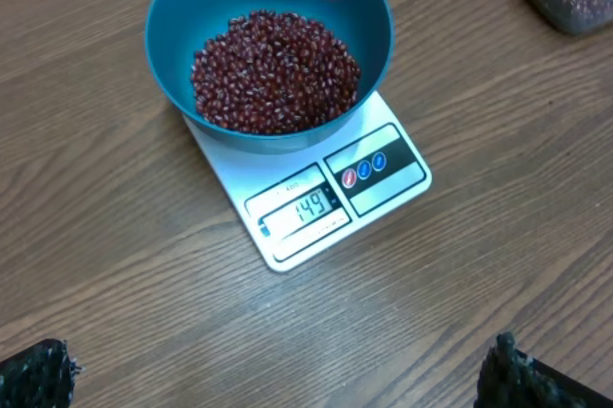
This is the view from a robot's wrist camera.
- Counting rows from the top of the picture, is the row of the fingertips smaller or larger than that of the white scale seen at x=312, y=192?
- The row number is larger for the fingertips.
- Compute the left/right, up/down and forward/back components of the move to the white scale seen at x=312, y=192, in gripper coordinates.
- You'd move 2.3 cm to the right, 6.5 cm down and 24.5 cm forward.
